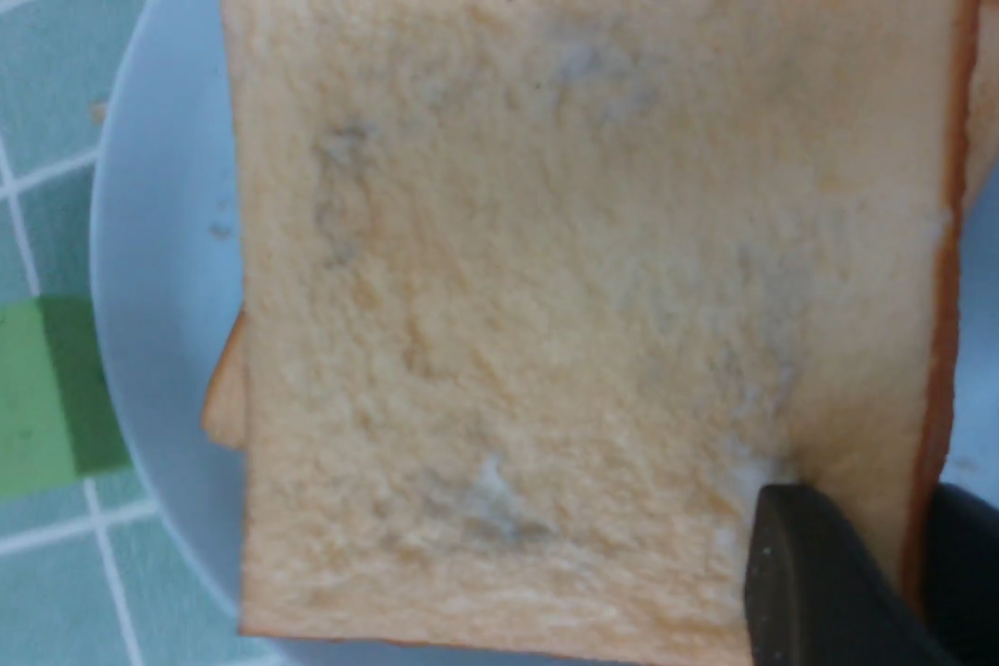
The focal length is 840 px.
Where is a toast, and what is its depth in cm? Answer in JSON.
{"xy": [600, 205], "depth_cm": 11.3}
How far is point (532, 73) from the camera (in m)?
0.112
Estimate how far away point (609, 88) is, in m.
0.110
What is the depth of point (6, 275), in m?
0.198
